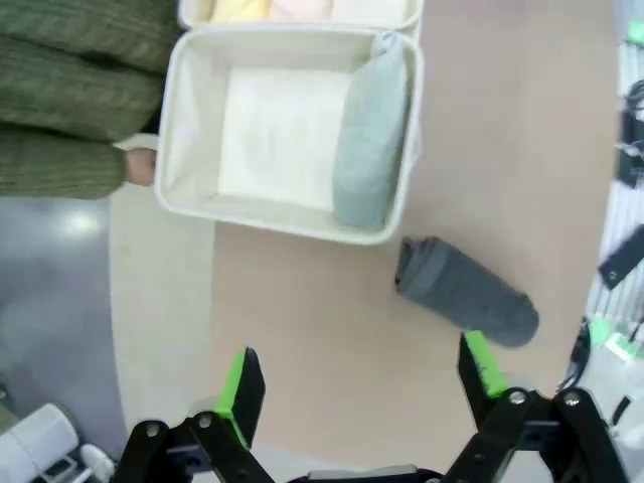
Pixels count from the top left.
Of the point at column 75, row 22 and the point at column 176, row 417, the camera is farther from the point at column 176, row 417.
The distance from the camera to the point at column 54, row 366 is 1978 millimetres.
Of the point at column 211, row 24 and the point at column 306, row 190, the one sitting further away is the point at column 306, row 190.
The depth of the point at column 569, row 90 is 403 millimetres.
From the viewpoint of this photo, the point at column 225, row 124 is 504 millimetres away.
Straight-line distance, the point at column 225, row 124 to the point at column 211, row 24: 169 millimetres.
